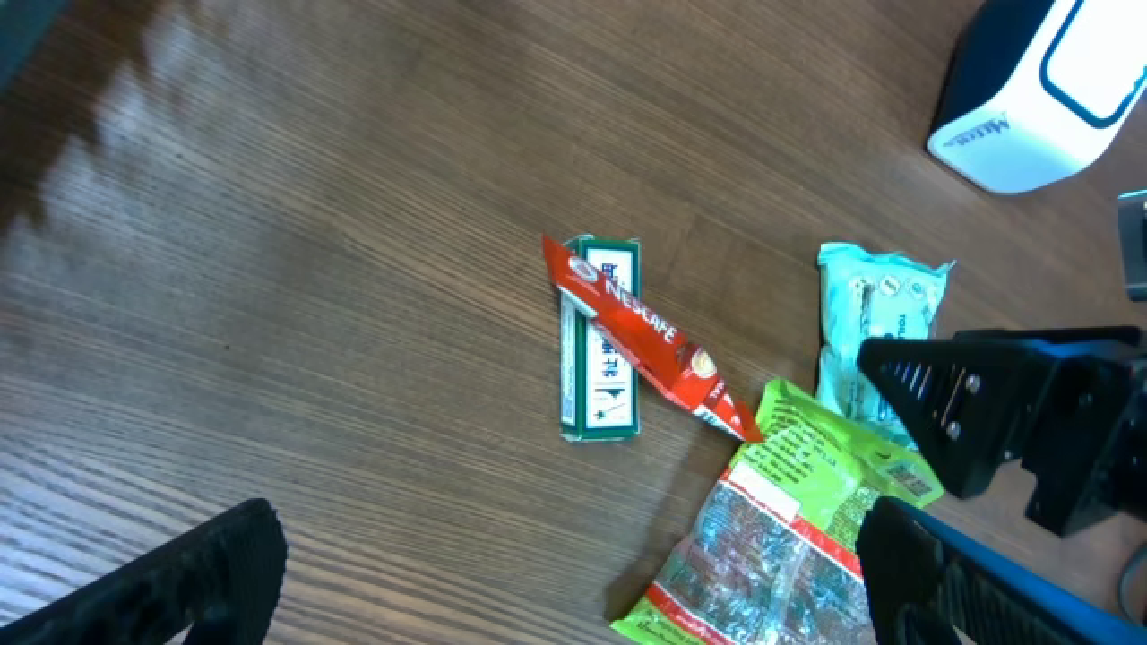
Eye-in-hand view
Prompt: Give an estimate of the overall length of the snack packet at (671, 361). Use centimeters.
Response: 15.3 cm

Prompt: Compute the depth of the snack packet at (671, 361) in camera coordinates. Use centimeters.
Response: 28.4 cm

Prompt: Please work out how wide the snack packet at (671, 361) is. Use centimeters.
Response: 2.6 cm

